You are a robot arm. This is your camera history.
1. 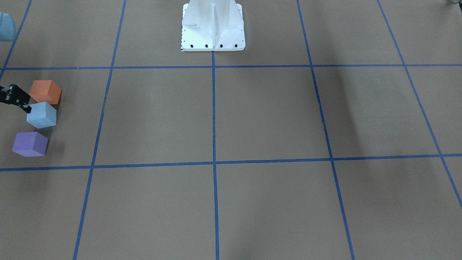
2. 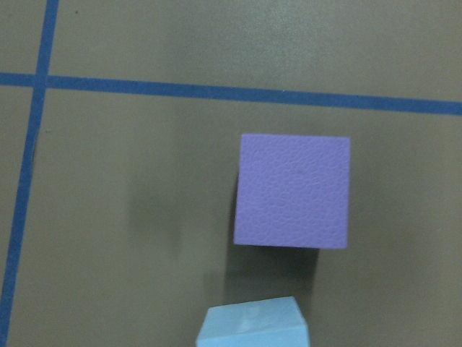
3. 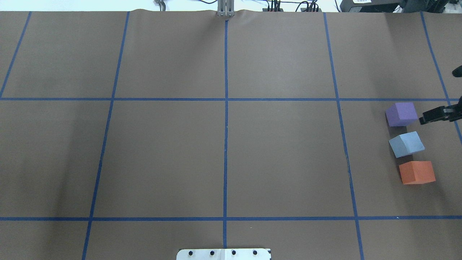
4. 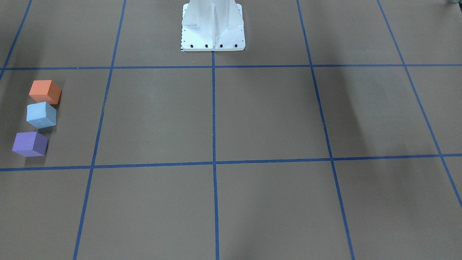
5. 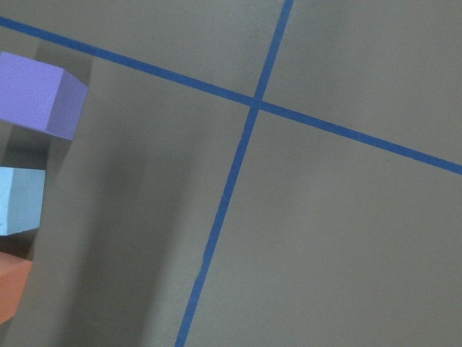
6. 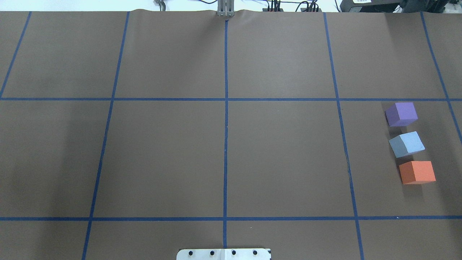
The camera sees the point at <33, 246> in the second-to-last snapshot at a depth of 359 millimetres.
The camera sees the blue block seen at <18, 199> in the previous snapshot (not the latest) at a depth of 313 millimetres.
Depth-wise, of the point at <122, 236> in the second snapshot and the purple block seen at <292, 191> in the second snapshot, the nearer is the purple block seen at <292, 191> in the second snapshot.
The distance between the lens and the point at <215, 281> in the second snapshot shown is 239 millimetres.
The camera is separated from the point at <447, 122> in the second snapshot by 245 millimetres.
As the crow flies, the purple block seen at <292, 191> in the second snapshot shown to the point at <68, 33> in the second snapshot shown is 214 millimetres.
